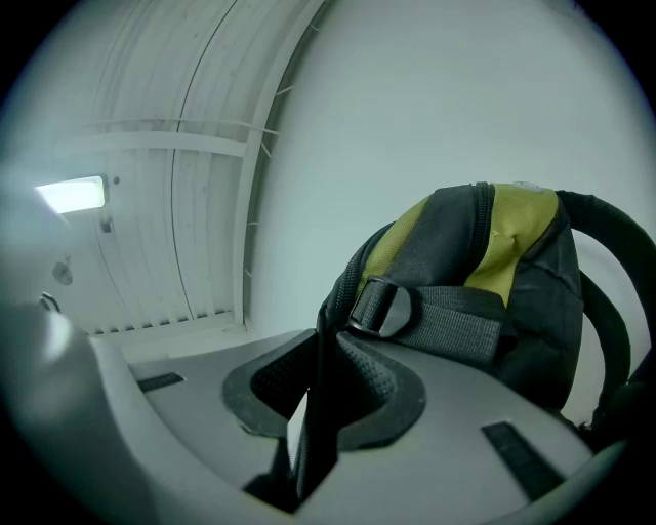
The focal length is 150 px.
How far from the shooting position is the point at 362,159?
0.466 metres

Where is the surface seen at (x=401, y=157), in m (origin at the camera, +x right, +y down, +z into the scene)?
(0.200, -0.291, 0.367)

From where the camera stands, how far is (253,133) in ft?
2.395

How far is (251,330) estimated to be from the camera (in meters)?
1.420

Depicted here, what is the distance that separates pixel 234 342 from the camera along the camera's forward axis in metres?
1.265

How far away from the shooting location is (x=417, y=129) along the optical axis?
31.3 cm

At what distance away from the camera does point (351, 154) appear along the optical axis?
49.7cm

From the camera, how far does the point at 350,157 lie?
19.79 inches

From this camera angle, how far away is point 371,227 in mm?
479

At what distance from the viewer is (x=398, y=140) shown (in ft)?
1.188

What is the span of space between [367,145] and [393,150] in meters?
0.104

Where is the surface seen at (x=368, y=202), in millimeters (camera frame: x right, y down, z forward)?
(124, -188, 476)

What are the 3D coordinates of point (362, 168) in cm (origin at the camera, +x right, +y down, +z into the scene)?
(10.8, -31.0, 47.3)

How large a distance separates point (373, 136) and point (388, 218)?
28.4cm
